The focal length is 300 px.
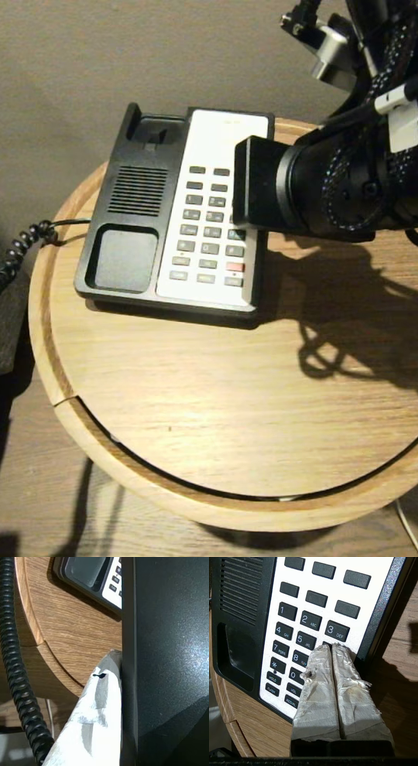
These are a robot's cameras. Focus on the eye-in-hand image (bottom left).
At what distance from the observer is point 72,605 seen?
421 millimetres

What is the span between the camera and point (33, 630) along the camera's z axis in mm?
366

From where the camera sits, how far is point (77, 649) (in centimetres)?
42.9

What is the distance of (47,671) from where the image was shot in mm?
393

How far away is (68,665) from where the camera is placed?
1.362 feet

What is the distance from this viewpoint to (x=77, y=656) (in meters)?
0.43

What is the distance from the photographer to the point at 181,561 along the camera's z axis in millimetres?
101

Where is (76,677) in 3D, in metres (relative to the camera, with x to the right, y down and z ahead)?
(-0.037, 0.023, 0.426)

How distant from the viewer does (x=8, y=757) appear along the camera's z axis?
2.393 feet

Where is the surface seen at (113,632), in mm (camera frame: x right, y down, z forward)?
(16, -46, 485)

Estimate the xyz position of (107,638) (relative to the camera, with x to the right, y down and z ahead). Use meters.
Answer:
(0.006, -0.036, 0.474)

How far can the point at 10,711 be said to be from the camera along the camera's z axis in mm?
1030
